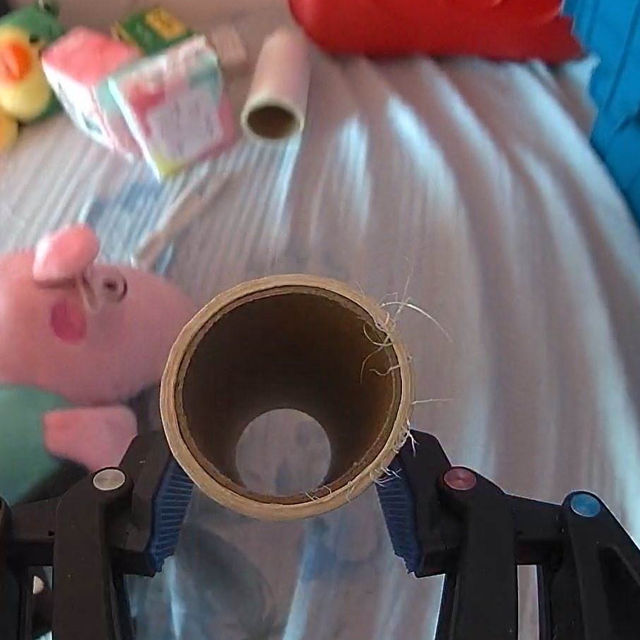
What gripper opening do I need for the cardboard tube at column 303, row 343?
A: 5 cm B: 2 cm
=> A
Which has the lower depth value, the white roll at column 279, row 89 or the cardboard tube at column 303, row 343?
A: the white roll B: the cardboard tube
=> B
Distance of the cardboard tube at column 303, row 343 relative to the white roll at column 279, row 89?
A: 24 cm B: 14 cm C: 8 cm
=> A
